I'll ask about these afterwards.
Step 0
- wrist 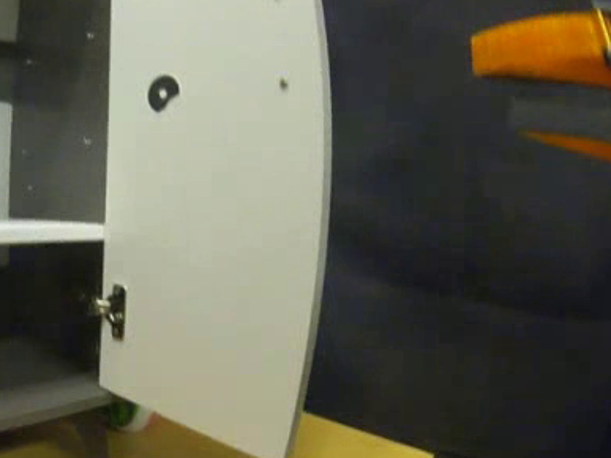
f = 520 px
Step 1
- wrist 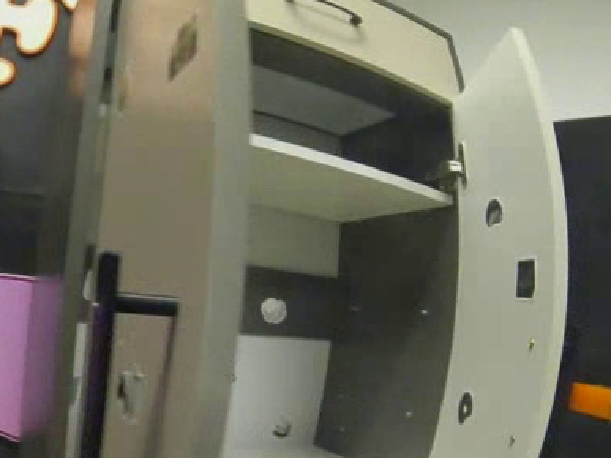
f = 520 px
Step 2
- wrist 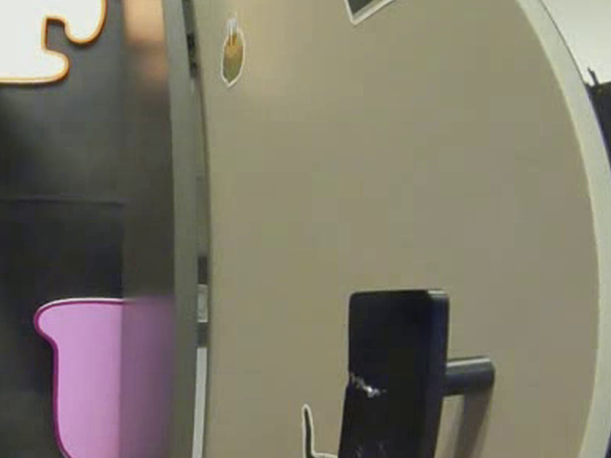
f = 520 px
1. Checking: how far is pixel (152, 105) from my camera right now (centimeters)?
38.4
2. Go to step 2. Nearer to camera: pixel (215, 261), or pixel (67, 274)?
pixel (215, 261)
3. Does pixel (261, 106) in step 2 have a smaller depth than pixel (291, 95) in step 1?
Yes
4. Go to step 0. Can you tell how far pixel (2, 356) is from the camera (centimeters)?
51.1
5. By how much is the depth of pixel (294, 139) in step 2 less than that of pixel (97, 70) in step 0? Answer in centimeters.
26.8
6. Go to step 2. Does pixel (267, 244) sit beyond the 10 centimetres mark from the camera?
Yes
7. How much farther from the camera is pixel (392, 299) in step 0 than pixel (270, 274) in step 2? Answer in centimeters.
92.2
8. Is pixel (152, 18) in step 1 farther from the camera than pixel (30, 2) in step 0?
No
